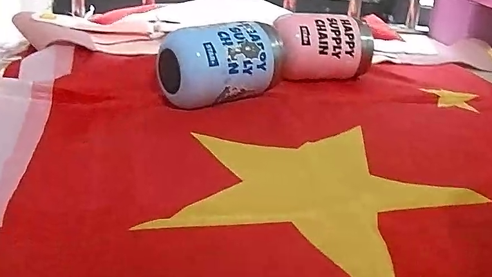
**Question:** Viewing this photo upside down, on which side of the pink cup @ (321, 45) does the blue cup @ (221, 62) appear: left or right?
(A) left (B) right
**Answer:** (B)

**Question:** Which of the blue cup @ (221, 62) or the pink cup @ (321, 45) does not have the other one to its right, from the camera's view?
(A) the blue cup (B) the pink cup
**Answer:** (B)

